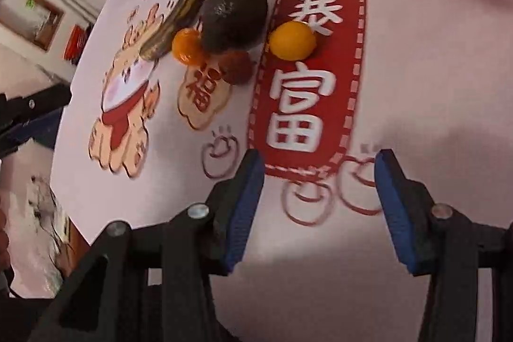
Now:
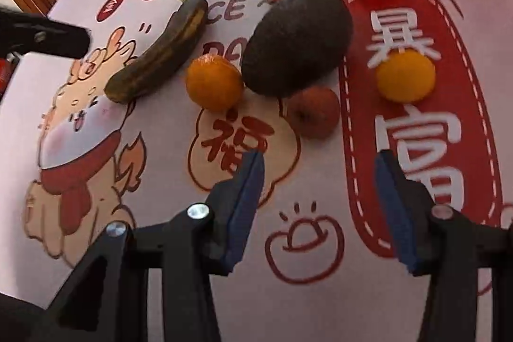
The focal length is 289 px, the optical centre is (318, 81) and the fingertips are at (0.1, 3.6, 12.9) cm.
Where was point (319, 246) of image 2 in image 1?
[226, 155]
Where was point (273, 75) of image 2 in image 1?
[215, 43]
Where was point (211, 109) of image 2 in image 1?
[192, 64]
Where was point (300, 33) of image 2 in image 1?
[222, 15]
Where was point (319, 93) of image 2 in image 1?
[232, 54]
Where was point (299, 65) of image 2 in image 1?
[232, 36]
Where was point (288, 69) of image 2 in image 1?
[225, 38]
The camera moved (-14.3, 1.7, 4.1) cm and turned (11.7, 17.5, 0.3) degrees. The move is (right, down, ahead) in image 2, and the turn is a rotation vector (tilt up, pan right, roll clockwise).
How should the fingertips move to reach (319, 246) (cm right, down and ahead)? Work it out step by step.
Same point in image 1: (226, 155)
Lens distortion: large, but it mostly cancels out here
Corrected for the turn = (226, 155) rotated by (-11.7, -17.5, -0.3) degrees = (100, 244)
Parallax in x = 100 − 319 = -219 px
Pixels from centre = 100 − 318 = -218 px
Depth = (focal length × move right − pixels from centre × move ahead) / parallax = (289 × (-14.3) − (-218) × 4.1) / (-219) = (-4132.7 − (-893.8)) / (-219) = -3238.9 / (-219) = 14.8 cm
Right of the camera ≈ 0.0 cm
Down from the camera ≈ 9.6 cm
Offset = (right, down, depth) − fingertips = (0.0, 9.6, 14.8) − (0.1, 3.6, 12.9) = (-0.1, 6.0, 1.9) cm
Would the fingertips close on that exact spot? no
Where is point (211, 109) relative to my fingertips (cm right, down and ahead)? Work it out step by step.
Same point in image 1: (192, 64)
Lens distortion: too large to triangulate
Estimated depth ≈ 18.2 cm
Right of the camera ≈ -7.1 cm
Down from the camera ≈ 1.9 cm
Offset = (right, down, depth) − fingertips = (-7.1, 1.9, 18.2) − (0.1, 3.6, 12.9) = (-7.2, -1.7, 5.3) cm
Would the fingertips close on that exact spot? no
